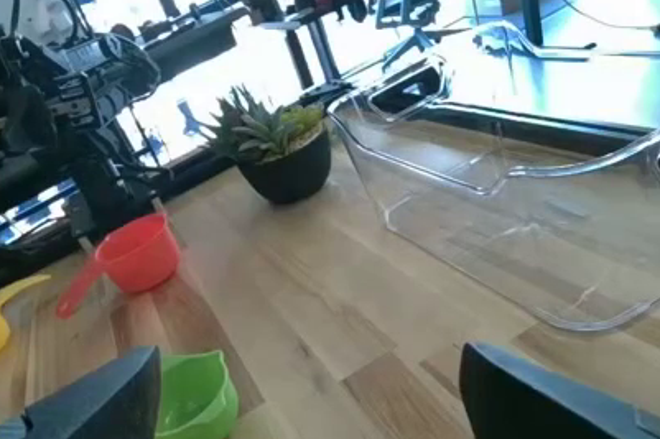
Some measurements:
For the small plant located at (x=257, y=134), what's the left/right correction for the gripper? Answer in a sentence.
Measured left/right from the fingertips, the small plant located at (x=257, y=134) sits 0.02 metres to the left.
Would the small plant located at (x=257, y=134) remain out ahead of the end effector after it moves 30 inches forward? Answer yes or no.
no
